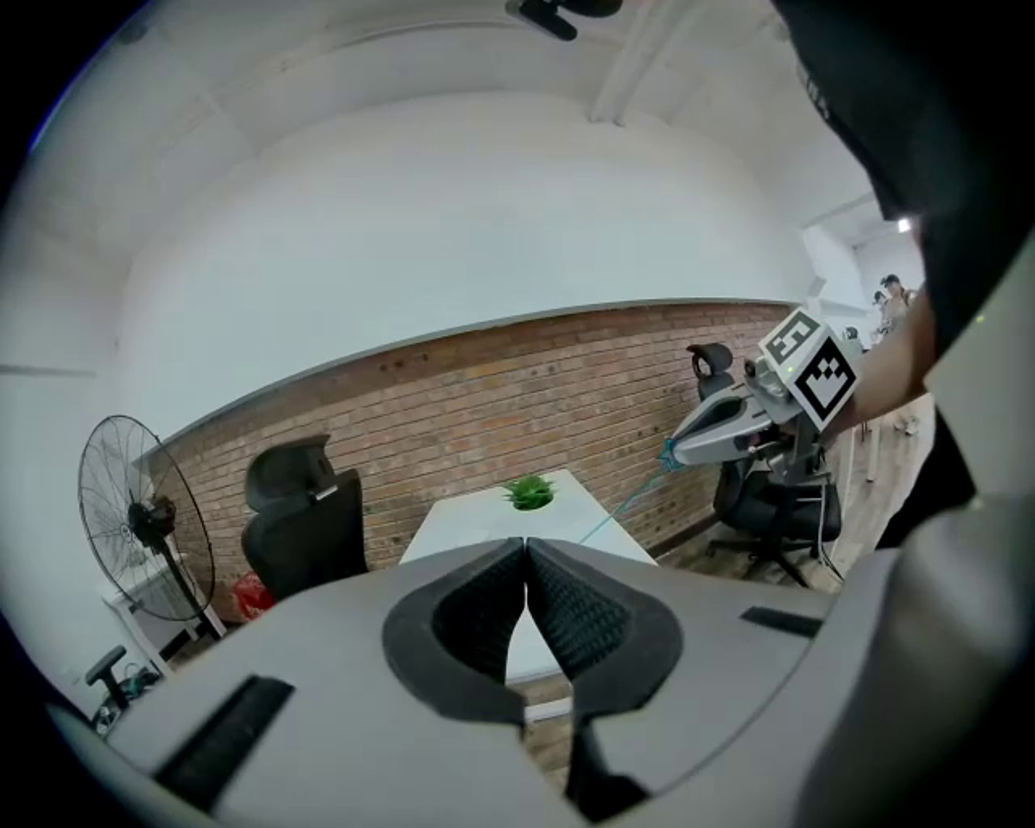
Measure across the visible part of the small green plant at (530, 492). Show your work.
Physical size ~ 11.5 cm
Edges: (510, 500), (552, 484)
Size in the image = sqrt((552 - 510)**2 + (500 - 484)**2) = 45 px
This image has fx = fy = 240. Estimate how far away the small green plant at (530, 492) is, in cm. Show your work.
Depth = focal length * physical size / size in the image = 240 * 11.5 / 45 = 61.3 cm
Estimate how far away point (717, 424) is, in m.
0.21
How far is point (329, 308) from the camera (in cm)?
79.1
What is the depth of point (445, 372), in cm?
101.6
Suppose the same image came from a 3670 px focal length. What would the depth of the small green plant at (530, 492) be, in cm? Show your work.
Depth = focal length * physical size / size in the image = 3670 * 11.5 / 45 = 937.9 cm
